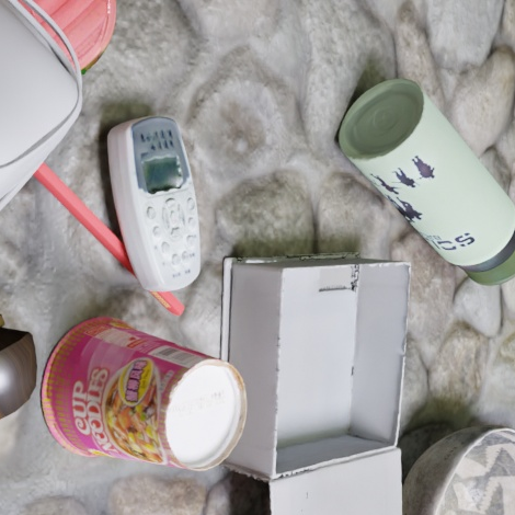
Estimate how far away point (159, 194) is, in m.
0.653
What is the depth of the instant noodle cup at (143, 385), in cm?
64.9
